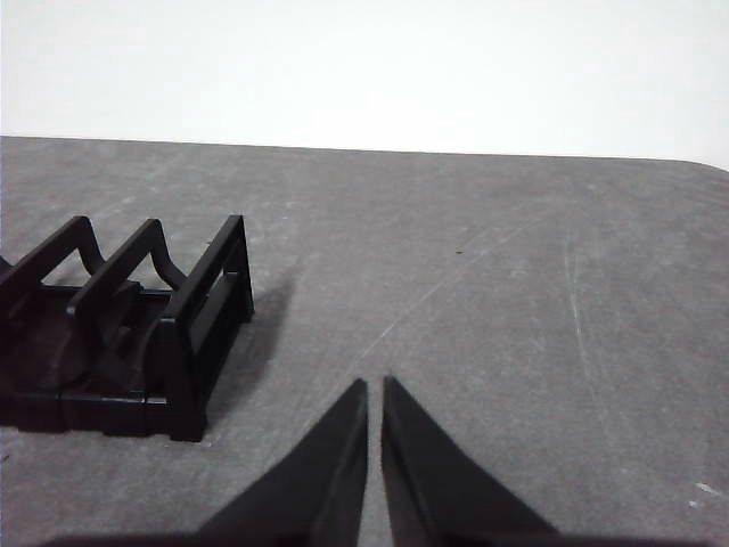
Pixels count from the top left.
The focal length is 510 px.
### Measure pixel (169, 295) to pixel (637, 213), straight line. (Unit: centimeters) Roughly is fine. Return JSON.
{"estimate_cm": 47}

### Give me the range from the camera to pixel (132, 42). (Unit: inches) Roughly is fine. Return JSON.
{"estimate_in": 26}

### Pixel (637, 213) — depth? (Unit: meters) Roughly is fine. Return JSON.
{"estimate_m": 0.55}

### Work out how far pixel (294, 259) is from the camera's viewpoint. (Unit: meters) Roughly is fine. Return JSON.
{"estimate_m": 0.45}

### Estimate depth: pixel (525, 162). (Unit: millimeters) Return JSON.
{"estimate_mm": 701}

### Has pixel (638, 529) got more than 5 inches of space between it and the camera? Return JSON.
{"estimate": true}

